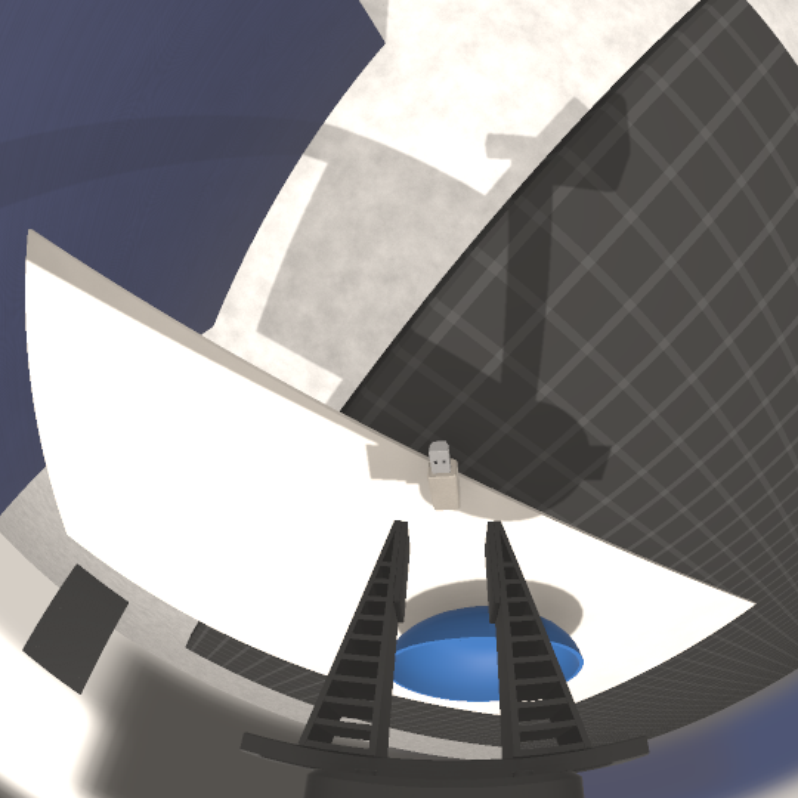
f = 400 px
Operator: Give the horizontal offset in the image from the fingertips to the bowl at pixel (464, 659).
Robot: 0.018 m right or so.
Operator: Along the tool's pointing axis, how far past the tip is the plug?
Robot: Around 0.030 m to go.
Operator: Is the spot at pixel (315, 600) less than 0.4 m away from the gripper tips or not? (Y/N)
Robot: Y
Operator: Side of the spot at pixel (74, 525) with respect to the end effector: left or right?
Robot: Easy: left.
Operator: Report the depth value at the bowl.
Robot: Somewhere near 0.270 m.
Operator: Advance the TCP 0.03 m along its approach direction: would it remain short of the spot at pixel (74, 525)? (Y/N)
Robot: Y
